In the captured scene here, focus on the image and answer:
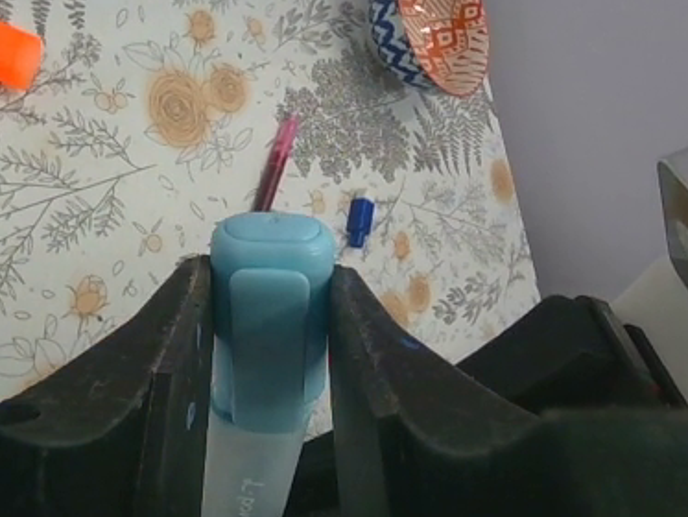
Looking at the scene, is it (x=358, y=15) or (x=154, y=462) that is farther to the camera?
(x=358, y=15)

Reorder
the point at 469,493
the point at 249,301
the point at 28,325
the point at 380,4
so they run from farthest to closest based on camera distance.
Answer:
the point at 380,4
the point at 28,325
the point at 249,301
the point at 469,493

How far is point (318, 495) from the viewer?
0.197 m

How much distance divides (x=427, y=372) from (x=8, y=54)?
28.1cm

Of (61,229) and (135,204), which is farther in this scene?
(135,204)

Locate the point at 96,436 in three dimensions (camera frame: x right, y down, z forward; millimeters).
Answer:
(-22, 16, 63)

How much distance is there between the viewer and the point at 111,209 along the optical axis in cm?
35.2

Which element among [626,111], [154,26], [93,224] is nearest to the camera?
[93,224]

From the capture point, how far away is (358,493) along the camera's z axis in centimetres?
8.8

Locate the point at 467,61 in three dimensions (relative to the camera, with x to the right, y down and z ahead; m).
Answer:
(0.094, -0.151, 0.554)

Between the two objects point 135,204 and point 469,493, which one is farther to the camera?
point 135,204

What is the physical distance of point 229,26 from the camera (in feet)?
1.393

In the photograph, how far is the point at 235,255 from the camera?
0.135 meters

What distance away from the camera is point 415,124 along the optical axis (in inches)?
22.47

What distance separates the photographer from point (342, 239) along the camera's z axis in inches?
19.19

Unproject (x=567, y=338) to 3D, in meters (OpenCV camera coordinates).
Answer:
(0.055, 0.019, 0.186)

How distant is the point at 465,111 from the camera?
2.079ft

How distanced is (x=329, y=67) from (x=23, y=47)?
0.766 ft

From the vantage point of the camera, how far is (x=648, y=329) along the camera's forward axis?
0.644ft

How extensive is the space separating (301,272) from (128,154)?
25.4cm

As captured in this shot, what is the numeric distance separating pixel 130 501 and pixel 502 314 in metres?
0.602

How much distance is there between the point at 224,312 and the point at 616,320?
0.362ft

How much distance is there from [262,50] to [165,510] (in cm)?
39.6
